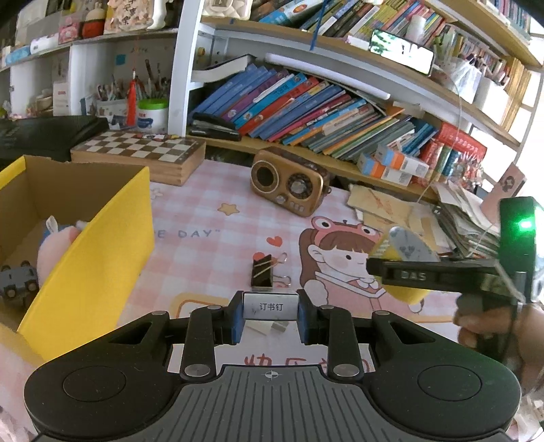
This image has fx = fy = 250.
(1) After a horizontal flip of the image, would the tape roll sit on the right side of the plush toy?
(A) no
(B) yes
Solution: A
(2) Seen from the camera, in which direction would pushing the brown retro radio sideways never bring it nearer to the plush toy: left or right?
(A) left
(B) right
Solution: B
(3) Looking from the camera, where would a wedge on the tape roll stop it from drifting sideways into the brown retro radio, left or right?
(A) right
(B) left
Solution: B
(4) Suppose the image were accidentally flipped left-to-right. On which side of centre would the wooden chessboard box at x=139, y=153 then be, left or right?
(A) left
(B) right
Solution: B
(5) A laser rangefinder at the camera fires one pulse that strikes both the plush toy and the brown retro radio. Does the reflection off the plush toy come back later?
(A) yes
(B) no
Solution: B
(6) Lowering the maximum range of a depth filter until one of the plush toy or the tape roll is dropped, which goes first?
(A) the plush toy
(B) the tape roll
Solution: B
